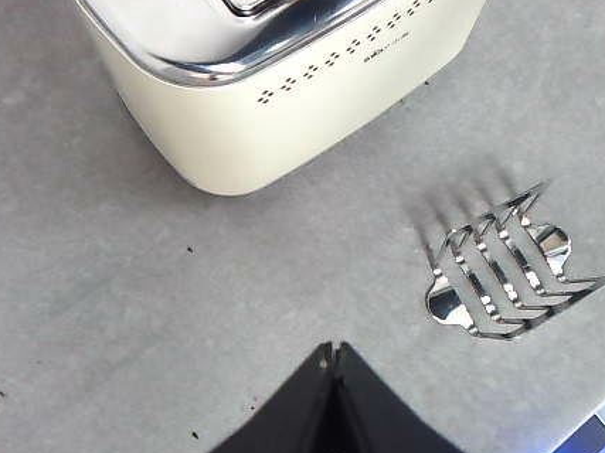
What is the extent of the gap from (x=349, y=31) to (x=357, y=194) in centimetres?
17.0

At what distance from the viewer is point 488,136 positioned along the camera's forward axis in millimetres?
484

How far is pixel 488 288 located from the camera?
1.474 feet

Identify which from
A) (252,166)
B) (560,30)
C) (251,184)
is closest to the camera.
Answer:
(252,166)

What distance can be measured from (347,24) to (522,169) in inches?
8.98

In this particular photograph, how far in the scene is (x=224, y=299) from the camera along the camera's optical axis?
1.452 ft

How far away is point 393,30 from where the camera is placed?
34.6 centimetres

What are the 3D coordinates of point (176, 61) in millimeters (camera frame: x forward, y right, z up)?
(290, -56, 73)

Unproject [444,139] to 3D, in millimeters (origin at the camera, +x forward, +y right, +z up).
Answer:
(482, 107, 66)

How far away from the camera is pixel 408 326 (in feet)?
1.444

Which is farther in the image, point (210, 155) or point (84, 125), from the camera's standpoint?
point (84, 125)

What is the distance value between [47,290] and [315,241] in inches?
7.21

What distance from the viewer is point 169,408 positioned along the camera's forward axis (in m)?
0.421

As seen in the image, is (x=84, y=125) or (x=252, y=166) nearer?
(x=252, y=166)

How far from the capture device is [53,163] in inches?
18.45

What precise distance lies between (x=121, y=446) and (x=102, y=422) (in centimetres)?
1.9

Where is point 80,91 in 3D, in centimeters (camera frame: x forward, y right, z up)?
(48.5, -16.3, 10.0)

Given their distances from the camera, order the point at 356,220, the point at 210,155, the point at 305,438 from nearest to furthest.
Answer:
the point at 305,438
the point at 210,155
the point at 356,220

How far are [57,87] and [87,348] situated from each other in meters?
0.195

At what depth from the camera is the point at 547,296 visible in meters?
0.448

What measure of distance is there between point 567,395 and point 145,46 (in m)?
0.346

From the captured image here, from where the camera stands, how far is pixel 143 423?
0.418 meters

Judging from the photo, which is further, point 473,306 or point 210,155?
point 473,306
